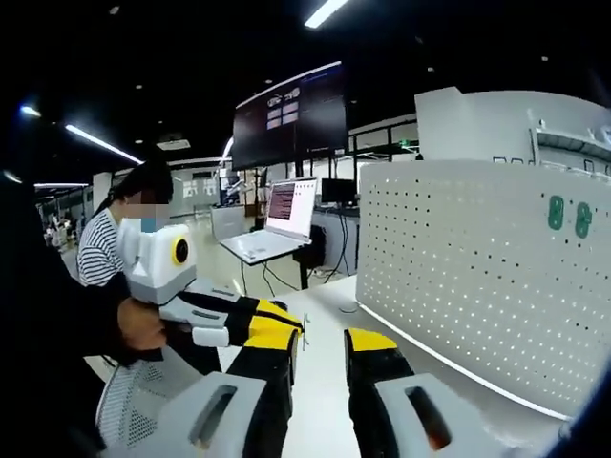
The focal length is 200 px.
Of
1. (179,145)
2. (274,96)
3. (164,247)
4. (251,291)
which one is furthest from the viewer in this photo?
(179,145)

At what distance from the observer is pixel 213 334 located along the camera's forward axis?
134mm

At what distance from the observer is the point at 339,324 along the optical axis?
0.455 m

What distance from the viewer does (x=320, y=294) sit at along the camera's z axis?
600 mm

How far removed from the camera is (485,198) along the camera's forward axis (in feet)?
0.720

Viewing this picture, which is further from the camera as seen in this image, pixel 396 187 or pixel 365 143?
pixel 365 143

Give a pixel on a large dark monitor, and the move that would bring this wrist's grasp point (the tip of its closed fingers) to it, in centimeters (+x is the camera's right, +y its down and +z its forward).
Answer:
(291,114), offset (-10.4, -49.1, 51.4)

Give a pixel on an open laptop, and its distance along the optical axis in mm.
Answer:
[277,224], 902 mm

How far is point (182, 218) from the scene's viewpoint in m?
4.787

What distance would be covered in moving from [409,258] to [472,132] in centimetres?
267.8

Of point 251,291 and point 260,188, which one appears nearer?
point 251,291

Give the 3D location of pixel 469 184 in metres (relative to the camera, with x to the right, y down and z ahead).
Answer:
(0.235, -0.077, 0.241)

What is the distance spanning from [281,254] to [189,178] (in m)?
5.654

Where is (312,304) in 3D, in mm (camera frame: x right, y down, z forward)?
(-13, 199, 546)

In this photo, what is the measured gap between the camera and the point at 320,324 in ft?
1.493

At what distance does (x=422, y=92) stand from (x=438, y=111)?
457 mm

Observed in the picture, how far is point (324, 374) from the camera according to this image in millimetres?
304

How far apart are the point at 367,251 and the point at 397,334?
216 millimetres

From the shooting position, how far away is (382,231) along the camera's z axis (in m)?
0.430
